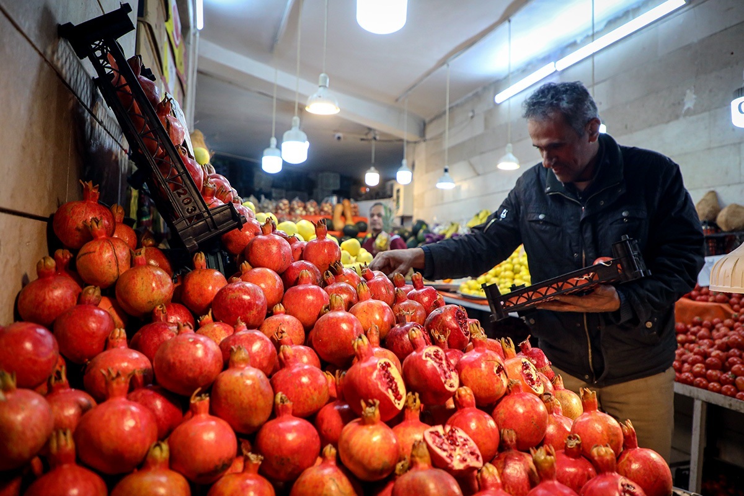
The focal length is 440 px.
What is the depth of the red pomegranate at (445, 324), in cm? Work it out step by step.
Opposite edges: (450, 304), (450, 348)
Actual size: about 11.6 cm
Size in the image = 348 - 304 = 44 px
Depth = focal length * actual size / size in the image = 440 * 11.6 / 44 = 116.0 cm
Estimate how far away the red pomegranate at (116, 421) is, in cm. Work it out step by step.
Opposite edges: (128, 376), (82, 461)
Actual size: about 15.1 cm
Size in the image = sqrt((128 - 82)^2 + (461 - 376)^2) = 97 px
Depth = focal length * actual size / size in the image = 440 * 15.1 / 97 = 68.5 cm
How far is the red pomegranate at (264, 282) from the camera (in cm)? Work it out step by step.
Opposite edges: (243, 261), (280, 301)
Actual size: about 14.2 cm
Size in the image = sqrt((280 - 243)^2 + (301 - 261)^2) = 54 px
Depth = focal length * actual size / size in the image = 440 * 14.2 / 54 = 115.7 cm
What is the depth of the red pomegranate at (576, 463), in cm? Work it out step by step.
Opposite edges: (576, 433), (576, 492)
Actual size: about 11.5 cm
Size in the image = 492 - 433 = 59 px
Depth = focal length * actual size / size in the image = 440 * 11.5 / 59 = 85.8 cm
